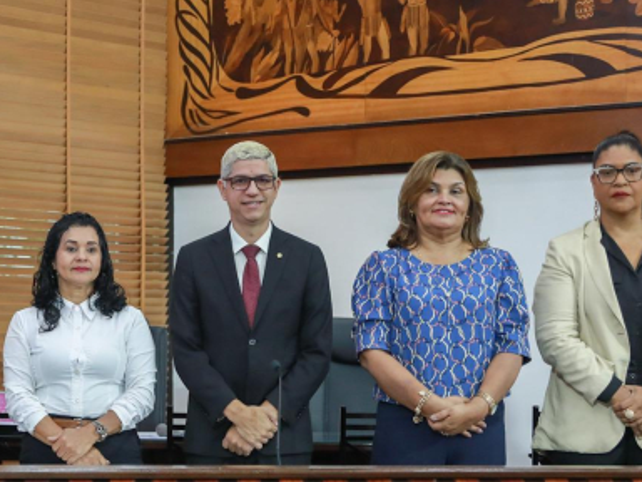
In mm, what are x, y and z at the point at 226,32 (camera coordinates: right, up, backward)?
(-457, 999, -5683)

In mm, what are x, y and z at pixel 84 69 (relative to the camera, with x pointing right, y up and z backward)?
(-1123, 816, -5545)

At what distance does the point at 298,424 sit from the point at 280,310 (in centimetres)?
31

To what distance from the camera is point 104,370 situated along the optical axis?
3005 millimetres

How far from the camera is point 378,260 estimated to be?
318cm

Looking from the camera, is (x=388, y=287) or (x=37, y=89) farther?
(x=37, y=89)

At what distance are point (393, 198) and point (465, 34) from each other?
2.56 feet

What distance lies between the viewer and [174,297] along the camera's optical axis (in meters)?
3.23

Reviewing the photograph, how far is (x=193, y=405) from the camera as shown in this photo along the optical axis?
313 cm

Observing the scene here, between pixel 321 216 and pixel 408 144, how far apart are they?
547mm

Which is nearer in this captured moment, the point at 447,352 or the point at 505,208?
the point at 447,352

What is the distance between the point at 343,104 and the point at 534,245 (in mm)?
1081

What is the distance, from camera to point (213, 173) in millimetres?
5627

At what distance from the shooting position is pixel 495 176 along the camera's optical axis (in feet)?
16.9

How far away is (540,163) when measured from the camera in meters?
5.05

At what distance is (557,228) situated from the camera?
503 cm

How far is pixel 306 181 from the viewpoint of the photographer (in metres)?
5.53

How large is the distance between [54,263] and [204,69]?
9.10ft

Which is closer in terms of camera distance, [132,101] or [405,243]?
[405,243]

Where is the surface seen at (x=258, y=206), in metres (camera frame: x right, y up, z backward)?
(-0.17, 0.09, -3.21)

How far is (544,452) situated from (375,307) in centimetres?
63
